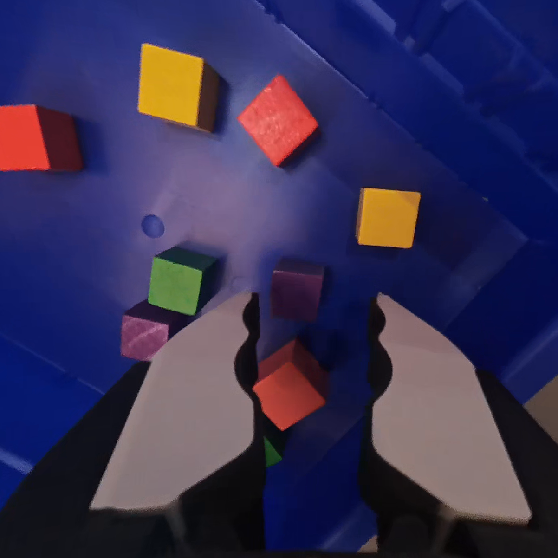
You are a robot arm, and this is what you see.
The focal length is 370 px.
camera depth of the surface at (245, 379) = 0.096 metres
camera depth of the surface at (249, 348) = 0.099 metres
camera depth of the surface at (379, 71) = 0.123 metres
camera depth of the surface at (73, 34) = 0.159 metres
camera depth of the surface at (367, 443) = 0.068 metres
